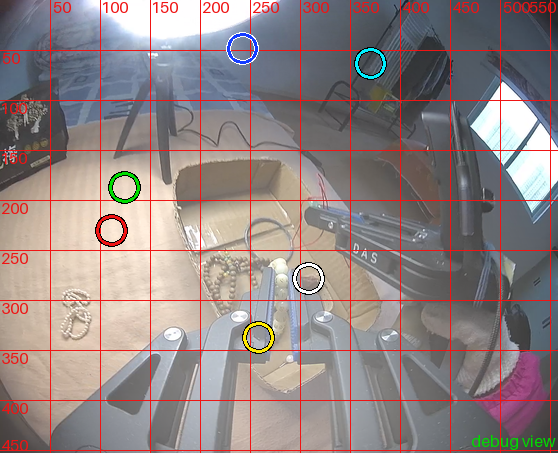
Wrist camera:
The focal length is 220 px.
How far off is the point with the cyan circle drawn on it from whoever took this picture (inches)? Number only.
50.4
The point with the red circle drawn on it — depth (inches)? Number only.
8.3
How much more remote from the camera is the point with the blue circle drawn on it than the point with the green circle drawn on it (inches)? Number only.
36.4
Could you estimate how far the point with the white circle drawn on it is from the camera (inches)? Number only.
9.8
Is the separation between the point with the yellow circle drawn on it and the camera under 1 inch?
No
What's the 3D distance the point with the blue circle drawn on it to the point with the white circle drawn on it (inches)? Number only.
64.6
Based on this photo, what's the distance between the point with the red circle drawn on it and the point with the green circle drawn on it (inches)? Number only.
3.1
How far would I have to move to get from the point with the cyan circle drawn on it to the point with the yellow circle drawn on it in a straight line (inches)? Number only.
76.1
